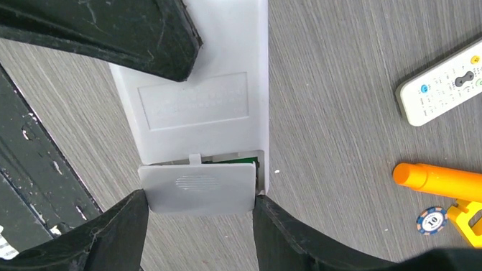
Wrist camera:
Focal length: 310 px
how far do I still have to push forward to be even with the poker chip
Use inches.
Estimated 4.2 inches.

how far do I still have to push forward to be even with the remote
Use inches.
Estimated 7.1 inches.

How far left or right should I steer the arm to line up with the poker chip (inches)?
Estimate: 11.3 inches right.

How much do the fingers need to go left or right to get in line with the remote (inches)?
For the remote: 10.4 inches right.

